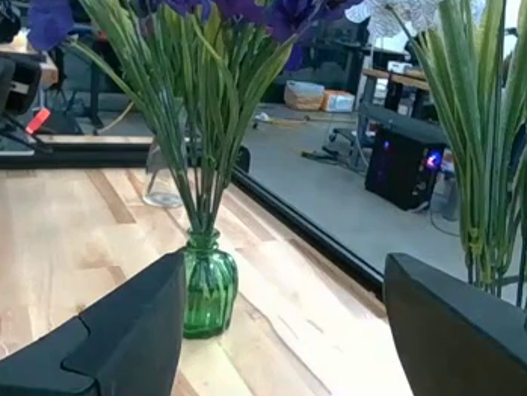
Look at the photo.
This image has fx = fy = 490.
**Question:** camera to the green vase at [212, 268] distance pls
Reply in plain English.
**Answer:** I'd estimate 14.8 inches.

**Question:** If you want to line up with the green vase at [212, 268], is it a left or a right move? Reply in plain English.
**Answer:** Going by the photo, left.

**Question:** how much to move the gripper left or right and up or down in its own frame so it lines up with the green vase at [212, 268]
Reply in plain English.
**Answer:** Move 1.6 inches to the left and 5.1 inches down.

